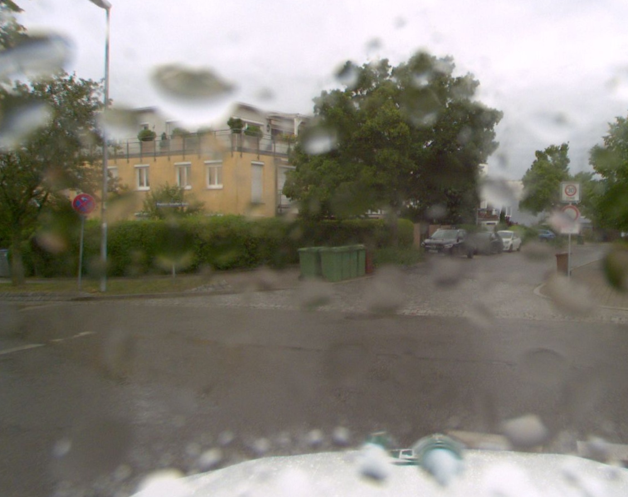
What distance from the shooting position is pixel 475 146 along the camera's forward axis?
65.0 ft

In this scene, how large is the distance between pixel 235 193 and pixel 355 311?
59.6 feet

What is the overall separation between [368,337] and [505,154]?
11.6 m

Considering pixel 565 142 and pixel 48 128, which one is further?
pixel 565 142

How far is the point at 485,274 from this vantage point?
19954 mm

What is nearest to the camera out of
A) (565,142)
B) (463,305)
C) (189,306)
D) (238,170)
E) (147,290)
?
(463,305)

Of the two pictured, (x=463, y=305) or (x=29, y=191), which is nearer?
(x=463, y=305)

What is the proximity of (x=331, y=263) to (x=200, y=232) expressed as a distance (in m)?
6.90

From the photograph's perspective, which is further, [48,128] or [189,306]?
[48,128]

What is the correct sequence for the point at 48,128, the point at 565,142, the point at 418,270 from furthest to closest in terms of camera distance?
the point at 565,142, the point at 418,270, the point at 48,128

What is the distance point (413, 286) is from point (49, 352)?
9990 mm

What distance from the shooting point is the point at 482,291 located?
1494 cm

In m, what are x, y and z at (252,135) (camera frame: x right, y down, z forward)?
(-2.95, -5.88, 29.30)

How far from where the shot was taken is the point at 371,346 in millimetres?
7812

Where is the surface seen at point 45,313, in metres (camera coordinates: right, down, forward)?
(-5.95, 1.46, 13.66)

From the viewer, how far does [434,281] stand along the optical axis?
17617mm

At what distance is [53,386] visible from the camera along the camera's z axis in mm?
6763

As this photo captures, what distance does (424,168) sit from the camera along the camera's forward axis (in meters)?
21.9

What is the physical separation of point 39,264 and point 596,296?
23.1 meters

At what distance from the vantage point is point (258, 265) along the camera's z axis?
22.6 metres

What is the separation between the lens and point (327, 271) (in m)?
17.4

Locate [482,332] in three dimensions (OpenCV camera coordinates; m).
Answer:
(2.77, 1.35, 8.45)

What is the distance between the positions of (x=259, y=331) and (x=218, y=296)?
567cm
